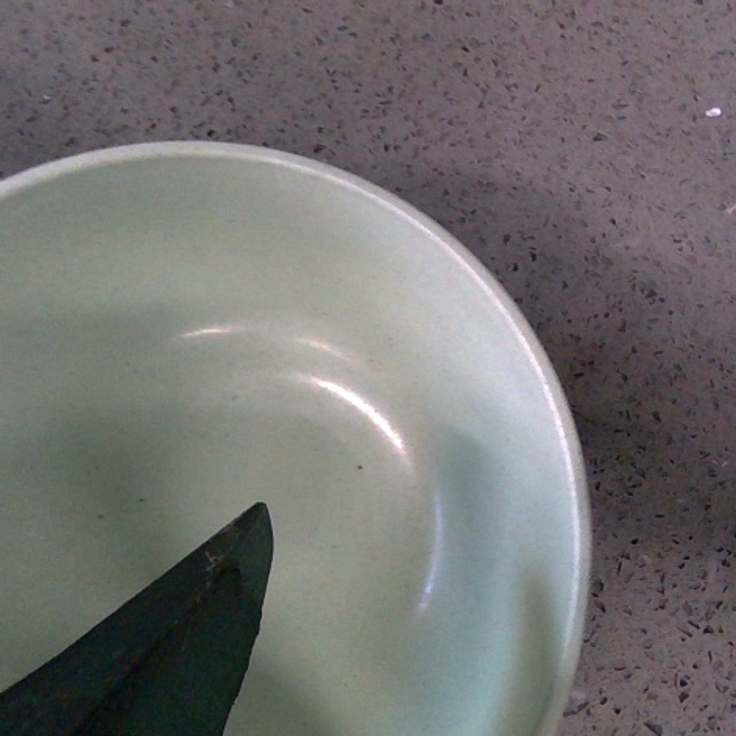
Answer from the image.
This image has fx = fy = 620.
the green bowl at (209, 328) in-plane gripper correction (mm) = left by 66, then up by 9
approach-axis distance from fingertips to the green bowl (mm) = 54
